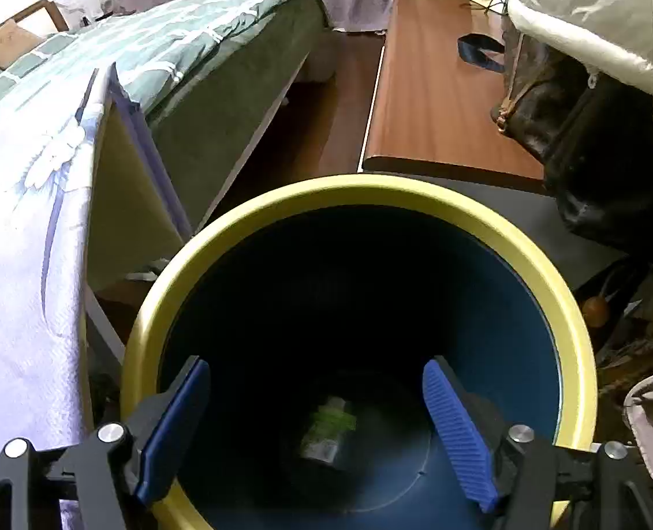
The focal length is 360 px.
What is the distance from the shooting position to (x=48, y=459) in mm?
57

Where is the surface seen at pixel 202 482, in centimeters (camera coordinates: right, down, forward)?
(-6.2, 11.0, 14.6)

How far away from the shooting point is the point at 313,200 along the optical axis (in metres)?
0.215

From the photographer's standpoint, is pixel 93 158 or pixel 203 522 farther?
pixel 93 158

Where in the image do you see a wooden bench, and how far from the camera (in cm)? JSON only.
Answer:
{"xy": [434, 86], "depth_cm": 54.1}

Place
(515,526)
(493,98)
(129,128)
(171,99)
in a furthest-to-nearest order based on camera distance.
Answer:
1. (171,99)
2. (493,98)
3. (129,128)
4. (515,526)

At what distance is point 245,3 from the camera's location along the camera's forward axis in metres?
1.070

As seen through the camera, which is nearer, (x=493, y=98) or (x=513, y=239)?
(x=513, y=239)

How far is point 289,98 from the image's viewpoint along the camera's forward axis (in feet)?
5.707

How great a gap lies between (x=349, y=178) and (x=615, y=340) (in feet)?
1.373

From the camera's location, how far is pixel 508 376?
19.3cm

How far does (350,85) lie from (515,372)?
1929mm

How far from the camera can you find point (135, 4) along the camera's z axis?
210.9cm

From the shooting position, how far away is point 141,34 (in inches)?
41.77

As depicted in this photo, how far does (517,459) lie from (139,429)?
0.089m

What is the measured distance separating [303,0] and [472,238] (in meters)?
1.720

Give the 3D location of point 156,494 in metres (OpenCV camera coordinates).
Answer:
(-0.037, 0.051, 0.060)

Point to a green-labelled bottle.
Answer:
(328, 428)

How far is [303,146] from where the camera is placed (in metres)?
1.461
